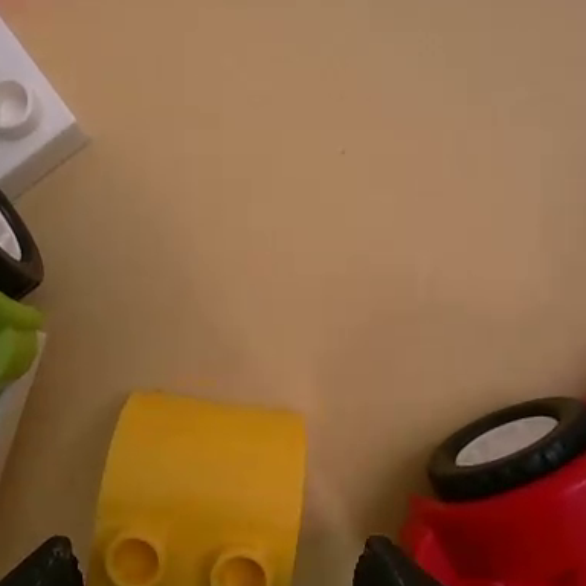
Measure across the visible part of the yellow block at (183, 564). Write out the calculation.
Physical size ≈ 3.0 cm
Edge pixels: (93, 551), (288, 579)
Apparent size = √((288 - 93)² + (579 - 551)²) = 197 px
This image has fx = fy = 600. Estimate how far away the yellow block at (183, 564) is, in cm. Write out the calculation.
Depth = focal length · physical size / apparent size = 600 · 3.0 / 197 = 9.1 cm
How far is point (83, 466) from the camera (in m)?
0.12
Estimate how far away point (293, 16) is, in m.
0.11
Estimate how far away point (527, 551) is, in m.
0.09
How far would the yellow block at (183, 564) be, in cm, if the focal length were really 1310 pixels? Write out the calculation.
Depth = focal length · physical size / apparent size = 1310 · 3.0 / 197 = 19.9 cm
